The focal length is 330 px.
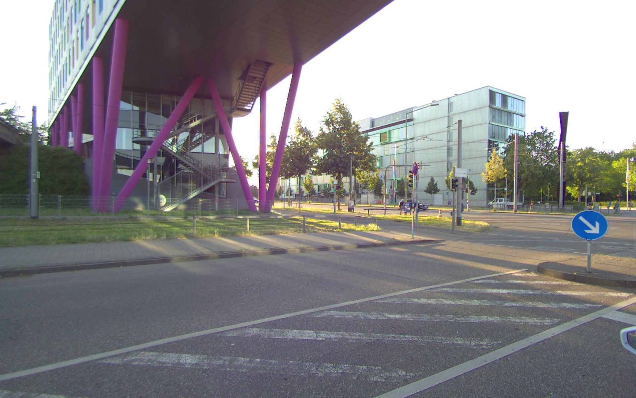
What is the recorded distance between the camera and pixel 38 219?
17998 mm

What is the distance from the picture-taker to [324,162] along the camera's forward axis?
3928cm

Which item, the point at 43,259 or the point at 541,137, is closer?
the point at 43,259

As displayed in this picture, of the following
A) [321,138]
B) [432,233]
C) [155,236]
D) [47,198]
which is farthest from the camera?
[321,138]

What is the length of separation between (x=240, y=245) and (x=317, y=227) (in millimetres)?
6385

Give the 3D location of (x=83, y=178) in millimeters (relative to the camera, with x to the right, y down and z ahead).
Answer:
(-21728, -1965, 29904)

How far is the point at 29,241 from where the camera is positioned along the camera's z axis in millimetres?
9615

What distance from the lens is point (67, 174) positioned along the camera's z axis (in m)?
29.6

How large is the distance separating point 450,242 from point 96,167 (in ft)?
86.5

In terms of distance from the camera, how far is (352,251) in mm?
10279

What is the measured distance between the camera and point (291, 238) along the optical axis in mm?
12163

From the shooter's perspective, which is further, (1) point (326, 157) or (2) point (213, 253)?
(1) point (326, 157)

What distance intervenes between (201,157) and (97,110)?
10859 millimetres

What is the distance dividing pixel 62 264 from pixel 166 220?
1281 cm

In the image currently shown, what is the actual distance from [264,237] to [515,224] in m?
16.5

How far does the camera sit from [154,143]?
2776 cm

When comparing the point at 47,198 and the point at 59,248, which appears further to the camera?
the point at 47,198

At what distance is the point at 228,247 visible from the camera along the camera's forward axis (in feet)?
32.0

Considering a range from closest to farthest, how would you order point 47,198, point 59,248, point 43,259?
point 43,259 → point 59,248 → point 47,198

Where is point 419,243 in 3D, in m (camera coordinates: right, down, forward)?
(3.76, 1.53, 12.42)

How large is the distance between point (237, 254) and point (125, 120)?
100ft

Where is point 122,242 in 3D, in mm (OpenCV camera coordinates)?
(-6138, 1229, 10109)

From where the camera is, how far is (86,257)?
26.0ft
